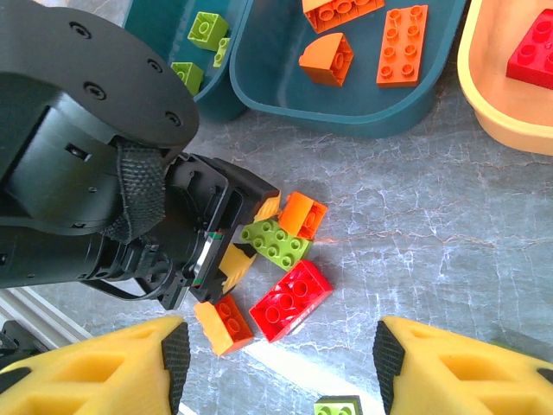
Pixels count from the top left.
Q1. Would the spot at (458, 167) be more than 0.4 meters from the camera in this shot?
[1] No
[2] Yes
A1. 1

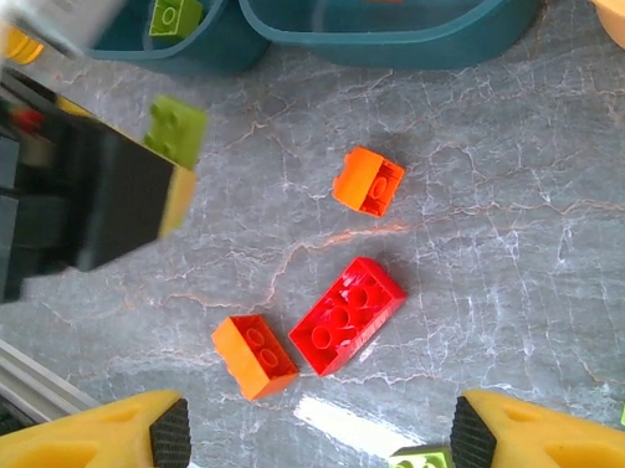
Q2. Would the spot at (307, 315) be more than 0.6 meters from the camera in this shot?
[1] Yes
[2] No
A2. 2

